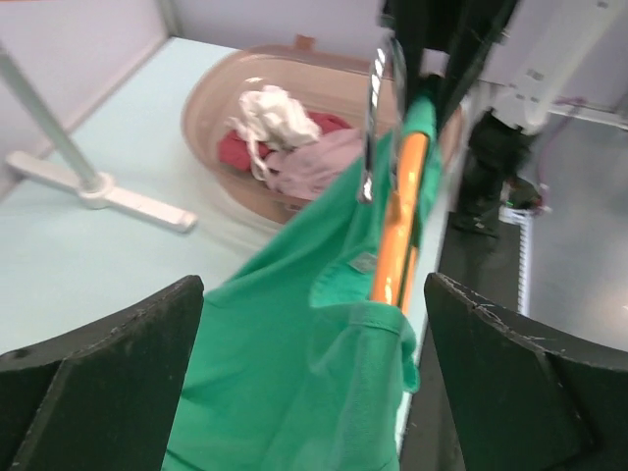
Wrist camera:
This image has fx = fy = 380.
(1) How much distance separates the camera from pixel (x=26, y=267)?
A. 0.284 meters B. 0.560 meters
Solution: B
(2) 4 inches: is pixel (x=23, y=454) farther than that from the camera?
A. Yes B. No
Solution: B
